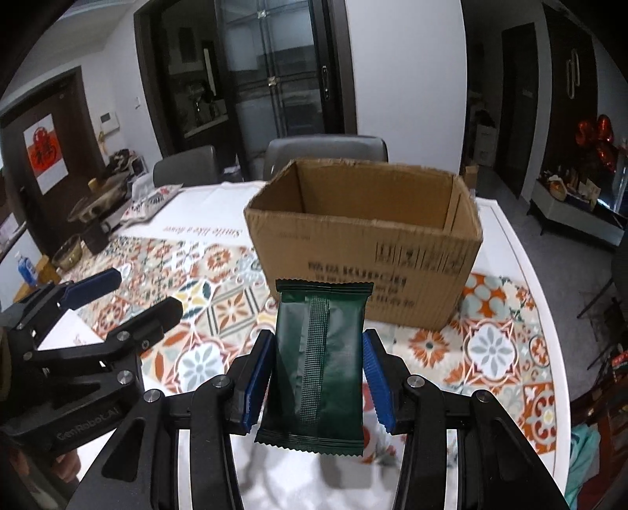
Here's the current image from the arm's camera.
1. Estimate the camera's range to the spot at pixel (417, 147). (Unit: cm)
Somewhere near 111.4 centimetres.
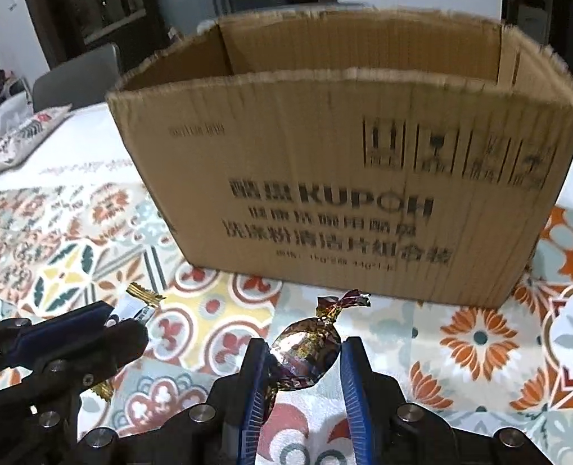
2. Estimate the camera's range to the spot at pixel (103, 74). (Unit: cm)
Somewhere near 72.7 centimetres.
